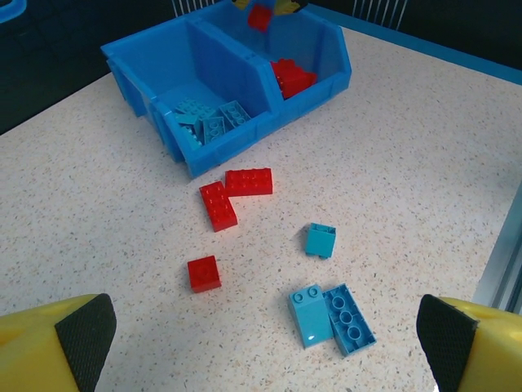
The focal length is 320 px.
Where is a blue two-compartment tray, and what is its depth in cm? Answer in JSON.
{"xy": [204, 56], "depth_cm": 53.0}
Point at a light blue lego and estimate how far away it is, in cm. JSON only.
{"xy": [352, 332], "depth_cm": 31.8}
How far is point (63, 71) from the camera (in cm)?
56.3
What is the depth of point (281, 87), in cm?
50.4
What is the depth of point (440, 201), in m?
0.423
